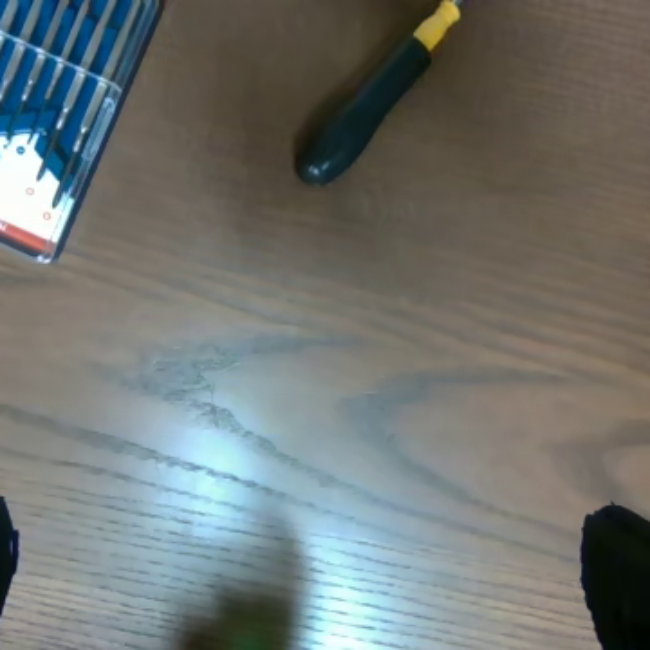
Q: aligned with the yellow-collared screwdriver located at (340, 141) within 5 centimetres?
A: Yes.
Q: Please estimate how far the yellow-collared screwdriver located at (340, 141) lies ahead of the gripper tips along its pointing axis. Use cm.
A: 19.2 centimetres.
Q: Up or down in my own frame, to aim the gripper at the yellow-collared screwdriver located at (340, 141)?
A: Up.
